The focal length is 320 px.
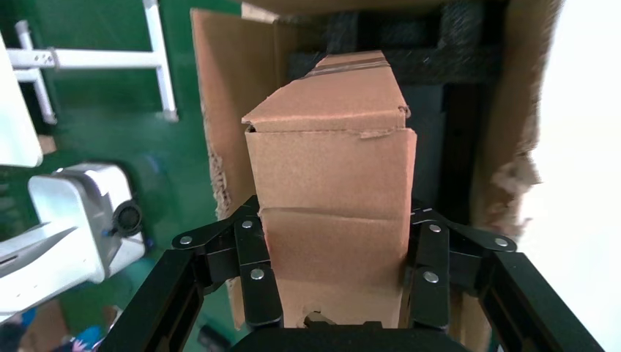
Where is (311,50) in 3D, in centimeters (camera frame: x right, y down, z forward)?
(0.0, -18.1, 44.4)

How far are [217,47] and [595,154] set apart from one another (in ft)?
1.476

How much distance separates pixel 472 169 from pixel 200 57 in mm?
386

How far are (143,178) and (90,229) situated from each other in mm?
374

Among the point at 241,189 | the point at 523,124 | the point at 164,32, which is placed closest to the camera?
the point at 523,124

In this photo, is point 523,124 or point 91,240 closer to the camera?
point 523,124

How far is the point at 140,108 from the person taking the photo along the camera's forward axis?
163.9 centimetres

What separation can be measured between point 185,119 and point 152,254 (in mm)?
918

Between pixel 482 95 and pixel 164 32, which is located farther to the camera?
pixel 164 32

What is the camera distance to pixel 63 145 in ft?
6.627

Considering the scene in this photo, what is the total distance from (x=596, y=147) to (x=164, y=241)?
204.3 centimetres

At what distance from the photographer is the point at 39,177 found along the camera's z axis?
65.60 inches

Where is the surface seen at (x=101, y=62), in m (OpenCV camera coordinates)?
(-0.792, -0.441, 1.191)

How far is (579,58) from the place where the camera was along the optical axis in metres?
0.342

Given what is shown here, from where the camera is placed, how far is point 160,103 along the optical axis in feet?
5.148

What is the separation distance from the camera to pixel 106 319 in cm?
226.4

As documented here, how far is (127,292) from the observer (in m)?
1.999

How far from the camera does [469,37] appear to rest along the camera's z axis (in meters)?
0.341

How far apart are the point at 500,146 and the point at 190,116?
4.802ft

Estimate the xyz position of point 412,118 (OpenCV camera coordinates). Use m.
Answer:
(0.146, -0.088, 0.459)

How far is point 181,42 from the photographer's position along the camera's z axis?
1.406m

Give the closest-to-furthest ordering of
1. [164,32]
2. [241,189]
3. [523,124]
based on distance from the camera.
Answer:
[523,124] → [241,189] → [164,32]

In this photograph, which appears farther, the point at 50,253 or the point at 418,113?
the point at 50,253
